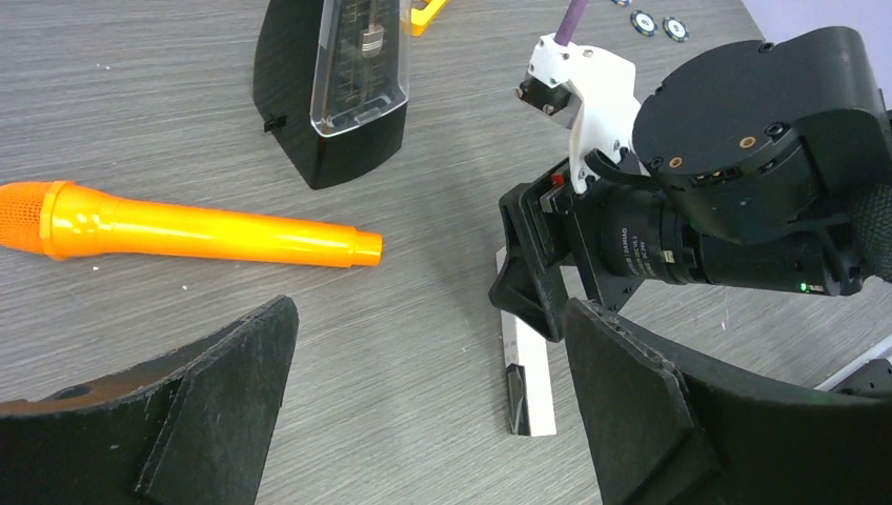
How far to the left or right of where the gripper is pointing is the orange microphone at x=63, y=220?
Options: 22.4 centimetres left | 22.4 centimetres right
Answer: 22.4 centimetres left
What's the forward offset of the orange microphone at x=63, y=220 from the fingertips along the tool axis?
Options: 6.6 centimetres | 10.6 centimetres
Answer: 10.6 centimetres
